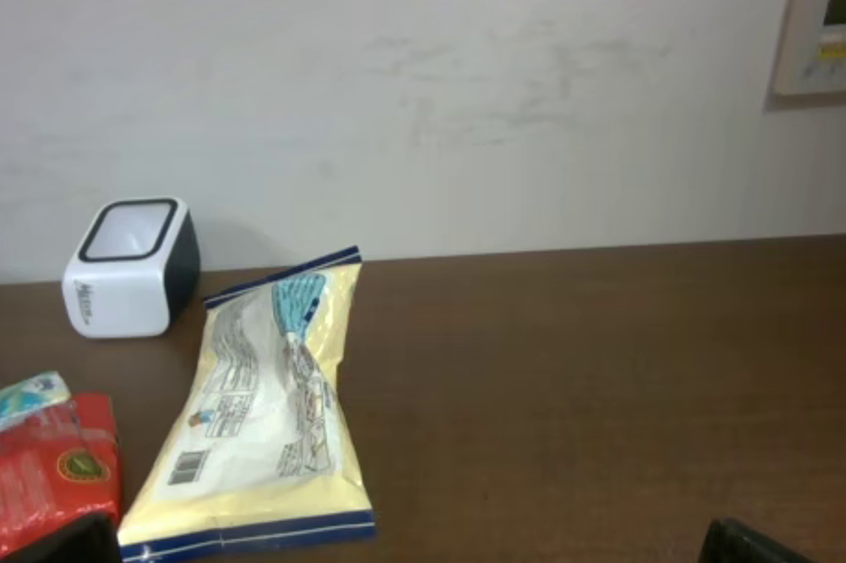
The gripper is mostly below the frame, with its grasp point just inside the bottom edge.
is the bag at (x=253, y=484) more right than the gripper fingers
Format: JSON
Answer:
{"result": false}
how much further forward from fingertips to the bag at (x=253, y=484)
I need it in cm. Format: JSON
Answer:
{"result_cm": 17.9}
